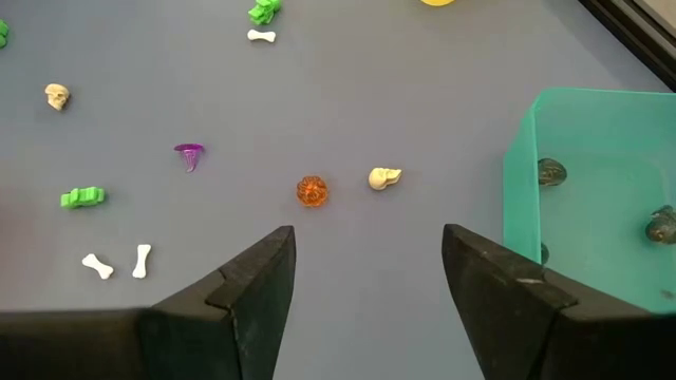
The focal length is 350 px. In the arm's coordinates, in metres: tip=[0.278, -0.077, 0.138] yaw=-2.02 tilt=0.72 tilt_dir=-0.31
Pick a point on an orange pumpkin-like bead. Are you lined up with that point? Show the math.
Orange pumpkin-like bead: at (311, 189)
Going straight down, the gripper lands at: (375, 284)
Error right in the picture ≈ -0.045 m
Error up in the picture ≈ 0.068 m
Picture right, in the arm's axes = (cos(yaw), sin(yaw)) = (cos(-2.02), sin(-2.02)) = (-0.434, -0.901)
Picture up, in the arm's axes = (-sin(yaw), cos(yaw)) = (0.901, -0.434)
Move = error right · picture right + error up · picture up = -0.045 · (-0.434, -0.901) + 0.068 · (0.901, -0.434) = (0.081, 0.011) m
New position = tip + move = (0.278, -0.077) + (0.081, 0.011) = (0.359, -0.066) m
Distance to move = √(0.081² + 0.011²) = 0.082 m
Lined up (within 0.02 m)? 0.082 ≥ 0.02, so no
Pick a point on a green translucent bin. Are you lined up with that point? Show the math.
Green translucent bin: at (604, 131)
Going straight down, the gripper lands at: (375, 284)
Error right in the picture ≈ 0.161 m
Error up in the picture ≈ 0.097 m
Picture right, in the arm's axes = (cos(yaw), sin(yaw)) = (cos(-2.02), sin(-2.02)) = (-0.434, -0.901)
Picture up, in the arm's axes = (-sin(yaw), cos(yaw)) = (0.901, -0.434)
Move = error right · picture right + error up · picture up = 0.161 · (-0.434, -0.901) + 0.097 · (0.901, -0.434) = (0.018, -0.187) m
New position = tip + move = (0.278, -0.077) + (0.018, -0.187) = (0.296, -0.264) m
Distance to move = √(0.018² + (-0.187)²) = 0.188 m
Lined up (within 0.02 m)? 0.188 ≥ 0.02, so no
